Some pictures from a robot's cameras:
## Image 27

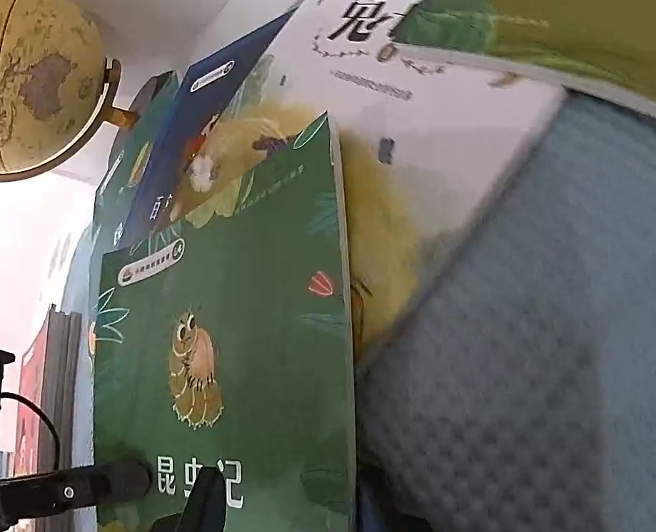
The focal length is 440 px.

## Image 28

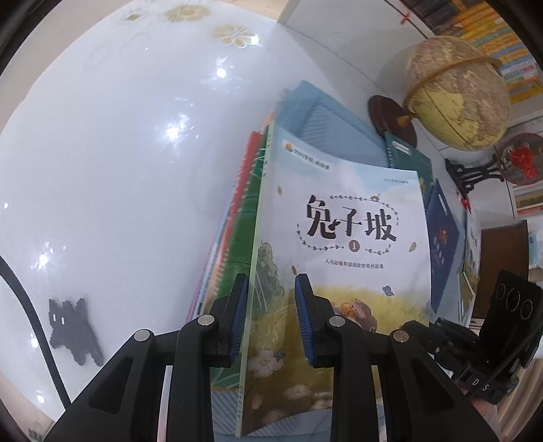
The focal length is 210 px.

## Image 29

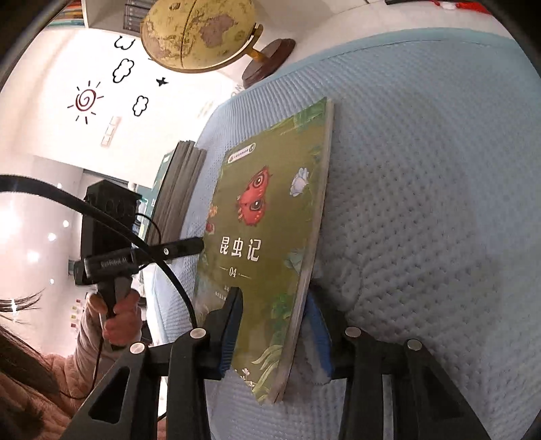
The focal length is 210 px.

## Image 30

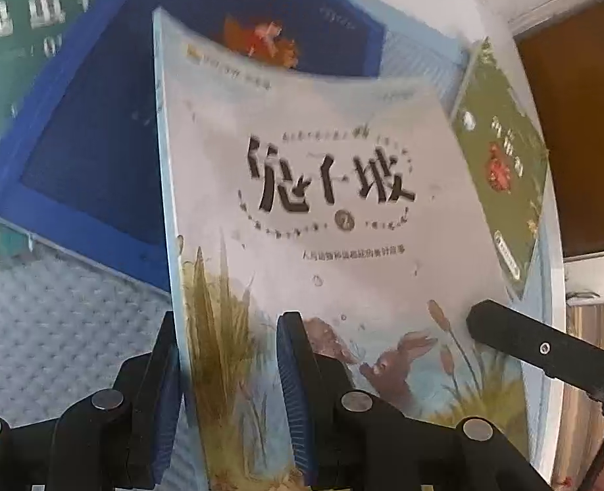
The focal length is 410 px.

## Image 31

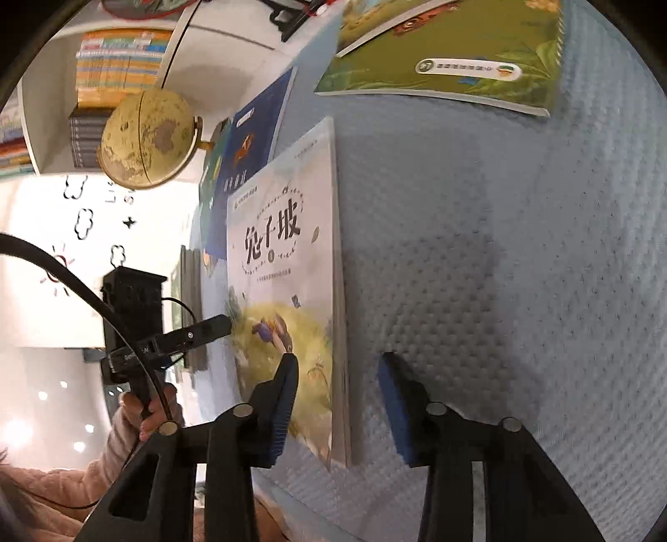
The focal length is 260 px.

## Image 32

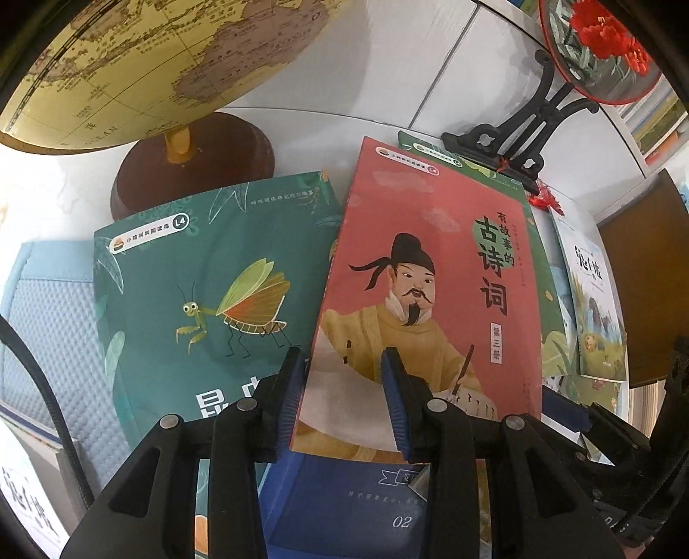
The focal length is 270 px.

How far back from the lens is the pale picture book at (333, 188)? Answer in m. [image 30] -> 0.182 m.
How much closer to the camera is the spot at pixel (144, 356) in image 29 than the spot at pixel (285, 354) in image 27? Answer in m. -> 0.070 m.
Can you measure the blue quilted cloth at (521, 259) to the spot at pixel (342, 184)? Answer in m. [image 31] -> 0.101 m.
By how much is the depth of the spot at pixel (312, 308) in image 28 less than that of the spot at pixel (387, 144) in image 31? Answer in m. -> 0.022 m.
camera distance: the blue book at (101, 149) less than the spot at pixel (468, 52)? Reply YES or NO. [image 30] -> YES.
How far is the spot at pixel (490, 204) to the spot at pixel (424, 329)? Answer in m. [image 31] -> 0.056 m.
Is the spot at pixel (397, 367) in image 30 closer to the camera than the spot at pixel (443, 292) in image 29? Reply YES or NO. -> NO.
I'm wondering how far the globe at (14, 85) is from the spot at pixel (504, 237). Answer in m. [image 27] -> 0.368 m.
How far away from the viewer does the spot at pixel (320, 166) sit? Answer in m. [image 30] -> 0.183 m.
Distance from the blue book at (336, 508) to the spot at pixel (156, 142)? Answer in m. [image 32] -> 0.287 m.
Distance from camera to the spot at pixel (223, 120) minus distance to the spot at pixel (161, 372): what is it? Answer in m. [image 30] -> 0.073 m.
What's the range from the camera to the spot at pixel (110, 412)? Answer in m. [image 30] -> 0.070 m.
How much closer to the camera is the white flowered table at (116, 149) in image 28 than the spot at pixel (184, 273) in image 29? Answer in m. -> 0.118 m.
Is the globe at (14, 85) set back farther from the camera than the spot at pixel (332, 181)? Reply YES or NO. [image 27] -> YES.
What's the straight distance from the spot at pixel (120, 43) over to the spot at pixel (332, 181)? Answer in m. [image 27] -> 0.446 m.
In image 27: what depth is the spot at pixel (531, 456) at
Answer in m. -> 0.080 m.
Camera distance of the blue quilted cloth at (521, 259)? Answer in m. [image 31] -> 0.070 m.
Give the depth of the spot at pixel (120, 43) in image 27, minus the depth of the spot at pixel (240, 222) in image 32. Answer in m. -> 0.280 m.
